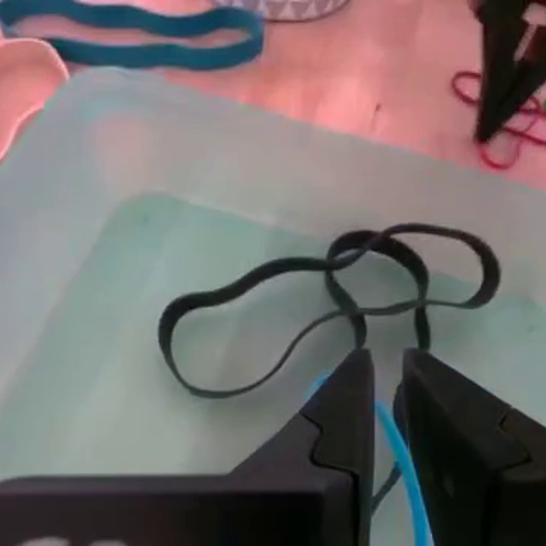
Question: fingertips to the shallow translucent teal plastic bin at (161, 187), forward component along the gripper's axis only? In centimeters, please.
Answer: 15 cm

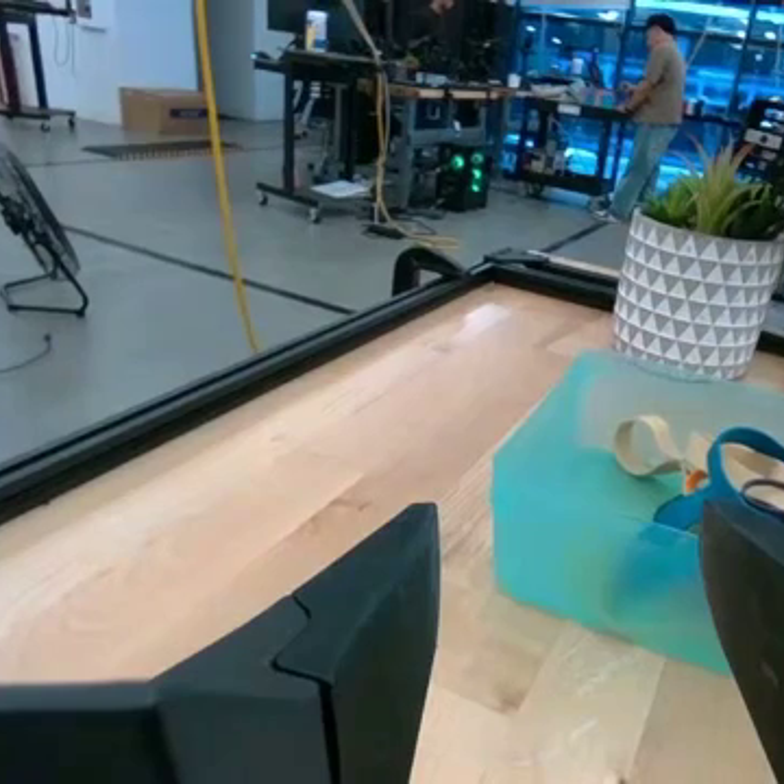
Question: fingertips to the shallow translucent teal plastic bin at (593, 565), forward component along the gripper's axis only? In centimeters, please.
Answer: 16 cm

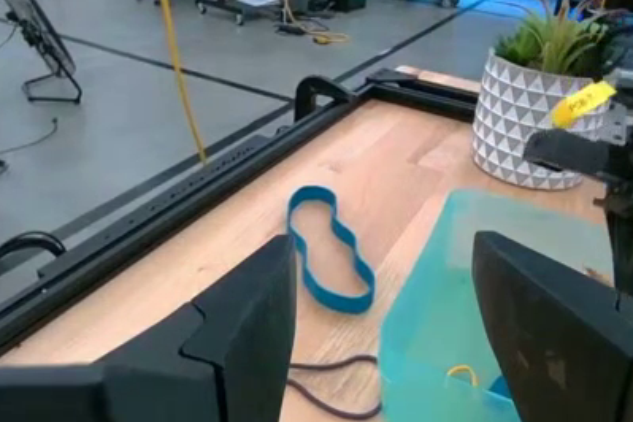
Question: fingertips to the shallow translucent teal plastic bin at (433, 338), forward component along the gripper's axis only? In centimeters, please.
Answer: 19 cm

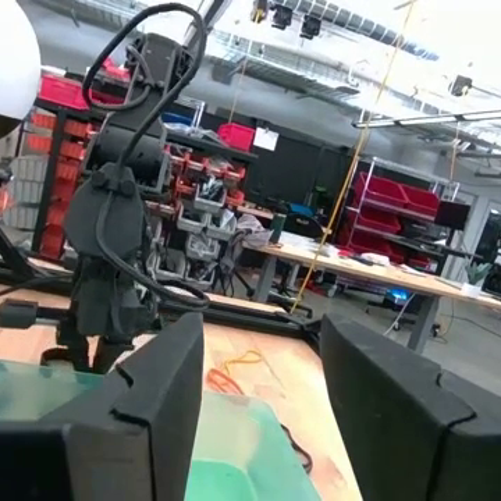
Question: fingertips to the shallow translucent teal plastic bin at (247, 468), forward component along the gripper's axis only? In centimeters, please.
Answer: 23 cm

